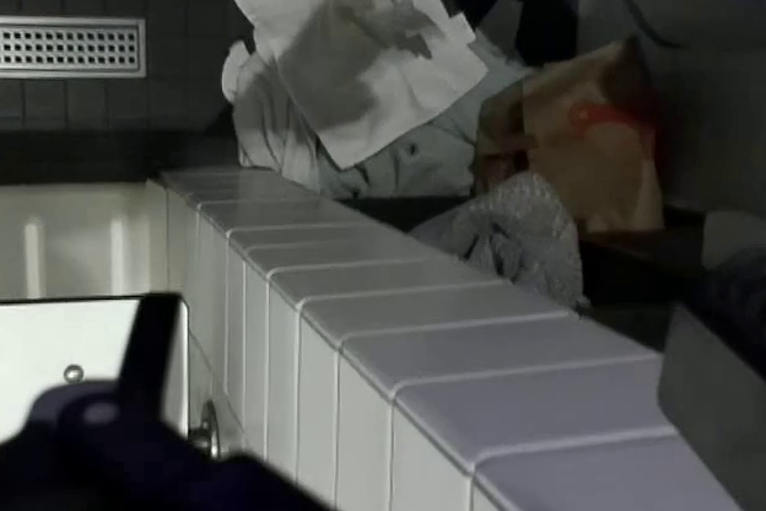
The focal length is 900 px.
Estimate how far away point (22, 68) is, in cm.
109.6
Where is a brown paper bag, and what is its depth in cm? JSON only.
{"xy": [570, 123], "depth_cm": 98.4}
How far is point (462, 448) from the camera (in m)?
0.331
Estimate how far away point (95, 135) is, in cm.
112.8
